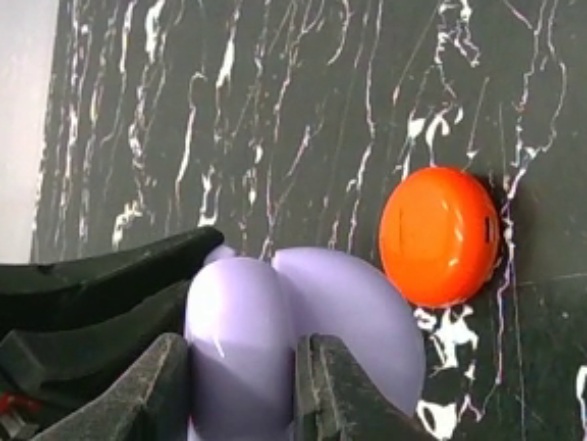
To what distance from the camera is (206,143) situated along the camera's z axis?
0.48 metres

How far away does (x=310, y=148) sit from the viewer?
14.94 inches

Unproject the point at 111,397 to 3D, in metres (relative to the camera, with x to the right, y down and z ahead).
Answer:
(-0.025, 0.024, 0.107)

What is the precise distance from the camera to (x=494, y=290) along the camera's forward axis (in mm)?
275

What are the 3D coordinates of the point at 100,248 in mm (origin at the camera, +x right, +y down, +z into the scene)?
(-152, 22, 632)

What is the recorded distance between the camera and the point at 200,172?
1.583 ft

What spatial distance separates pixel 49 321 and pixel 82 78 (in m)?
0.43

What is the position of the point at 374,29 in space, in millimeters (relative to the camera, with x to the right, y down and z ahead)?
(34, -80, 343)

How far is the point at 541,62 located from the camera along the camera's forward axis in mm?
264

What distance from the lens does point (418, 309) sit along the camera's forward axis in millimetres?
308

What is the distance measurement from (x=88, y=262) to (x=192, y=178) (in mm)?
174

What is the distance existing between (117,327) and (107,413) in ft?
0.67

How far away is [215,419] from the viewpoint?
0.14 meters

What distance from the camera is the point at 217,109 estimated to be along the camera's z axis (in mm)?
468

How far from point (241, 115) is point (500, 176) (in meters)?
0.20

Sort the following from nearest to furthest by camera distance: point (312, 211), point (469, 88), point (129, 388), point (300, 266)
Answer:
point (129, 388), point (300, 266), point (469, 88), point (312, 211)

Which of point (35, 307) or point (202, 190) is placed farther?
point (202, 190)

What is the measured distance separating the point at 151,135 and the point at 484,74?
314 mm

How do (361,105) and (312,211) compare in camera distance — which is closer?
(361,105)

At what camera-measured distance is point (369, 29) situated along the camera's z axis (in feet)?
1.13

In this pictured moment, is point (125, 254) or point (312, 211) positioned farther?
point (312, 211)

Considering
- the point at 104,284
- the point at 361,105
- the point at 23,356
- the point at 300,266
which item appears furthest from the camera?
the point at 361,105

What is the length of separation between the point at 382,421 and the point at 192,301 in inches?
2.47
